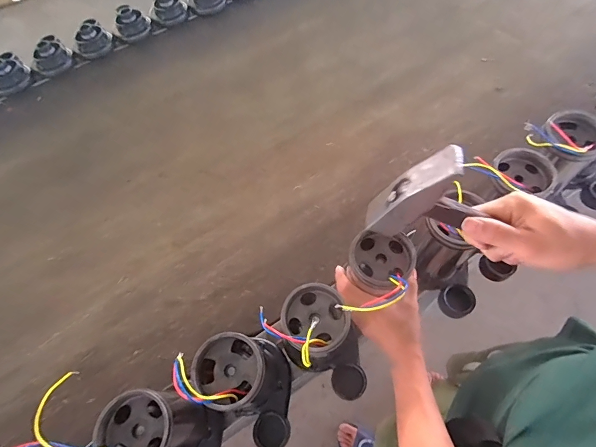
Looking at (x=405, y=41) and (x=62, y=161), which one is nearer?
(x=62, y=161)

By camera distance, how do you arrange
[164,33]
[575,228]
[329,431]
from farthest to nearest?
1. [329,431]
2. [164,33]
3. [575,228]

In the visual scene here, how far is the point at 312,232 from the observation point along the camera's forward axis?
2.371ft

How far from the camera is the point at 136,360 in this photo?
2.088 feet

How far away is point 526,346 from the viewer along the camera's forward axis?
19.45 inches

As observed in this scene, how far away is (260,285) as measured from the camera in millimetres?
677

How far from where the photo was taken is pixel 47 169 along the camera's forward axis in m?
0.850

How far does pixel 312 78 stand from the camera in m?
0.937

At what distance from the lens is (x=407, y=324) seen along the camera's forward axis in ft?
1.620

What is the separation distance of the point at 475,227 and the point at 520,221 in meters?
0.043

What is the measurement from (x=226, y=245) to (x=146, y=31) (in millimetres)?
812

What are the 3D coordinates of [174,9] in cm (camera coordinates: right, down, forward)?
(-39.0, -67.5, 110.2)

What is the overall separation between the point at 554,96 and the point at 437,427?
0.878 metres

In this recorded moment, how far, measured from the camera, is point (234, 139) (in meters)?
0.857

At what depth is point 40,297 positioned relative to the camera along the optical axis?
715 mm

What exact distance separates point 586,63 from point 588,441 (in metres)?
1.026

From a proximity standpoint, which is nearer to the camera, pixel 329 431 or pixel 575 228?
pixel 575 228

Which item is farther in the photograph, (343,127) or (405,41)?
(405,41)

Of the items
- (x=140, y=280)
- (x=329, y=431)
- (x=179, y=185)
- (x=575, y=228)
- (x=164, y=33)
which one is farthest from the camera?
(x=329, y=431)

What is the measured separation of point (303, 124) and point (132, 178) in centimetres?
43.6

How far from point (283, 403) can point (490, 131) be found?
0.733 metres

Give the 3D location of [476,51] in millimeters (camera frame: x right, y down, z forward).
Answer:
(493, -476, 962)

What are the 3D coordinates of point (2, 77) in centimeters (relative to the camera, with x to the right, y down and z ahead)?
(-85.2, -42.2, 100.6)
